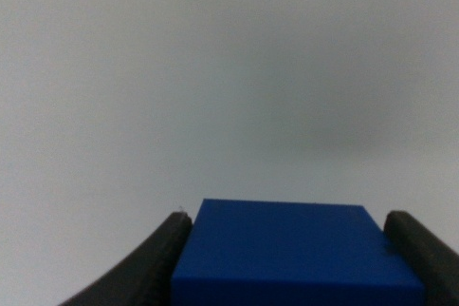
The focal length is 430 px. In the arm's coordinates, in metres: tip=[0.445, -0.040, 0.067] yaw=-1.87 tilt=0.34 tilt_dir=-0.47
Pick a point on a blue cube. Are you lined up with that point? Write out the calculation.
Blue cube: pixel (290, 253)
Spot straight below the gripper: (282, 253)
Gap right in the image ≈ 0.000 m
Gap up in the image ≈ 0.004 m
Image right, in the arm's axes = (cos(yaw), sin(yaw)) = (cos(-1.87), sin(-1.87)) = (-0.295, -0.956)
Image up, in the arm's axes = (-sin(yaw), cos(yaw)) = (0.956, -0.295)
Move = gap right × image right + gap up × image up = 0.000 × (-0.295, -0.956) + 0.004 × (0.956, -0.295) = (0.004, -0.001) m
New position = tip + move = (0.445, -0.040) + (0.004, -0.001) = (0.449, -0.041) m
Length of the move = √(0.004² + (-0.001)²) = 0.004 m
Lined up (within 0.02 m)? 0.004 < 0.02, so yes
